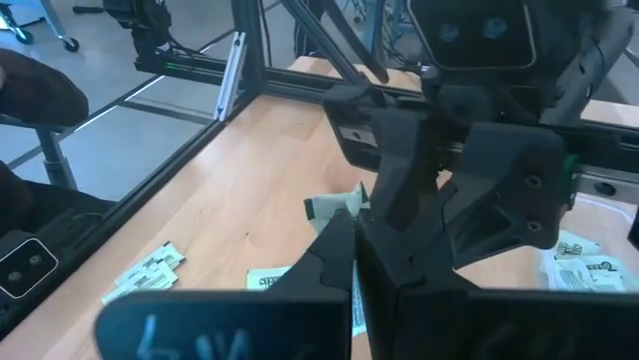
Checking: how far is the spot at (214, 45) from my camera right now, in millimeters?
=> 3136
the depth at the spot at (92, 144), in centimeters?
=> 190.7
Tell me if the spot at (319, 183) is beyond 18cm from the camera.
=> yes
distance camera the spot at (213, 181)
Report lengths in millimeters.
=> 429
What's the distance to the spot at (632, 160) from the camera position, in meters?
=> 0.117
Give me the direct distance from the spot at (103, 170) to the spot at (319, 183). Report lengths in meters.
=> 1.751
